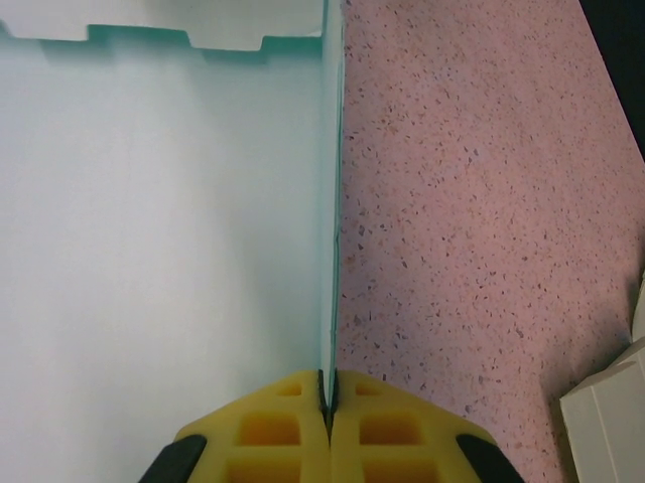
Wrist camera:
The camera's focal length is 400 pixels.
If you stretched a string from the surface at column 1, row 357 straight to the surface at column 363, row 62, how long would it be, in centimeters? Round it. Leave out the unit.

19

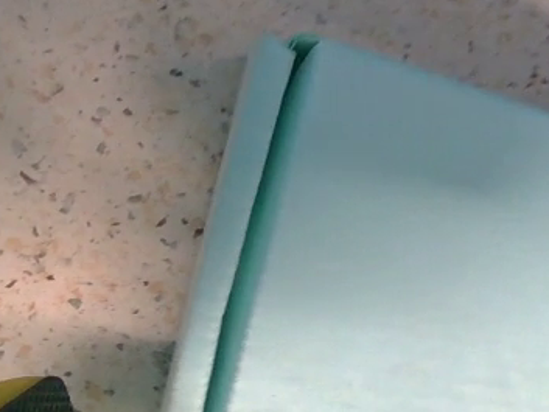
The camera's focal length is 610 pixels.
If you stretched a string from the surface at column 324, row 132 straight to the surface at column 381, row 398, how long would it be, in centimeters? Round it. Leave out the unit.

6

